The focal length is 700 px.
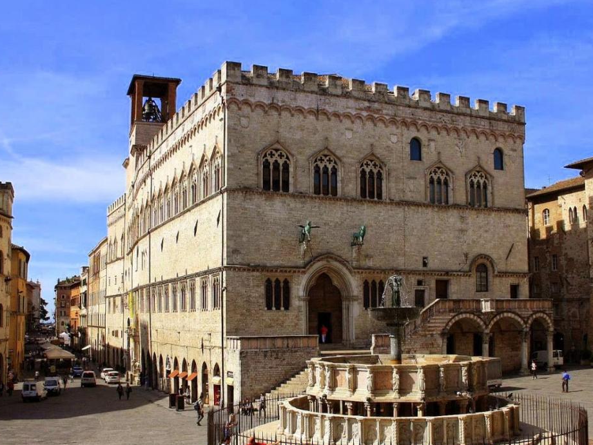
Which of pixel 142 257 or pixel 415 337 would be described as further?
pixel 142 257

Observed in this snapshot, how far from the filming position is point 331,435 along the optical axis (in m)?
17.4

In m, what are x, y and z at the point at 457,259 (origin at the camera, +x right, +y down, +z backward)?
(9.46, 2.17, -40.53)

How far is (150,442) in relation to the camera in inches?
952

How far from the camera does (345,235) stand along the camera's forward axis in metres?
37.3

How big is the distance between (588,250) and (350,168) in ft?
61.4

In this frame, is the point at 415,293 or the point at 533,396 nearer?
the point at 533,396

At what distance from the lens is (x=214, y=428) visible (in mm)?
19196

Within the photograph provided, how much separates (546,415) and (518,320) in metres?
15.7

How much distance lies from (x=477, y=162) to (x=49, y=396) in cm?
3163

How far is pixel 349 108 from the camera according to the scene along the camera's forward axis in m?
38.5

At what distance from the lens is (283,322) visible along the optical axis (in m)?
35.2

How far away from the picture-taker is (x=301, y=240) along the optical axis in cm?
3602

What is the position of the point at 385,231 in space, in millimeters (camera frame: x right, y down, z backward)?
(4922, 483, -38527)

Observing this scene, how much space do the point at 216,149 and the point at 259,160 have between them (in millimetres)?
2493

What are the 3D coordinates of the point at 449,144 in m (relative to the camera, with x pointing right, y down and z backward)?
(9.11, -4.62, -41.33)

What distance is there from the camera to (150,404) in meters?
37.9

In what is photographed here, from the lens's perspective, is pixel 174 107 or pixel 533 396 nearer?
pixel 533 396

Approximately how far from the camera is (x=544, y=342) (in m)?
45.9

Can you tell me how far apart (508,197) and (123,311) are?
3800cm

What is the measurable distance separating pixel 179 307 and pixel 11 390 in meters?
15.7

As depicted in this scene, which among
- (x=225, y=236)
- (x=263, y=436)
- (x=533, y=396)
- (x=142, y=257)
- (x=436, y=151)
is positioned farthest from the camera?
(x=142, y=257)

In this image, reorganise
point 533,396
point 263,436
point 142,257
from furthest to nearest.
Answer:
point 142,257
point 533,396
point 263,436
